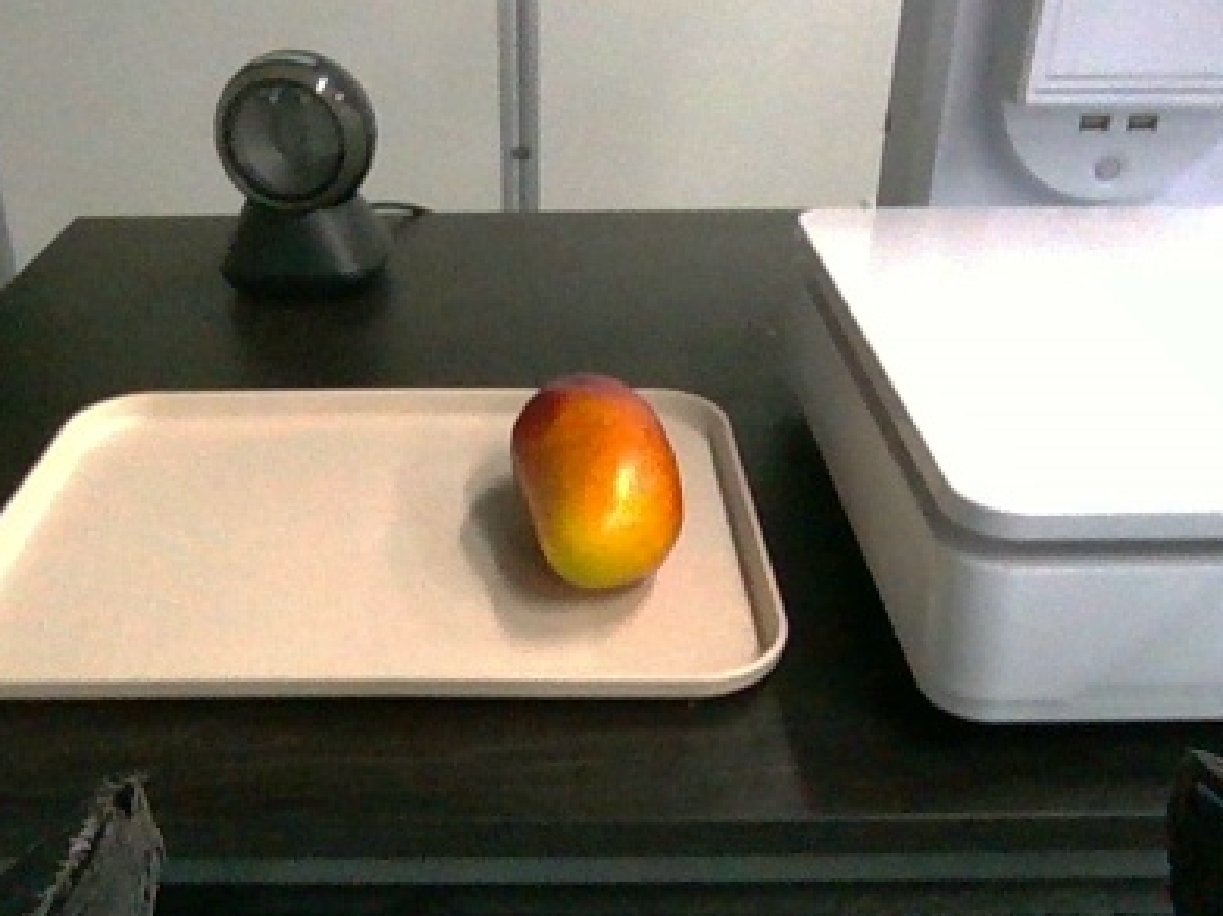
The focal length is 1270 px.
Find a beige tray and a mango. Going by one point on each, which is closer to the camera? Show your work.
Beige tray: pixel (329, 542), depth ~ 50.3 cm
Mango: pixel (592, 454), depth ~ 45.6 cm
Comparison: 45.6 < 50.3
Answer: mango
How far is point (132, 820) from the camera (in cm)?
9.6
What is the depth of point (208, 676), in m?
0.43
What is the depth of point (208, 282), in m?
0.76
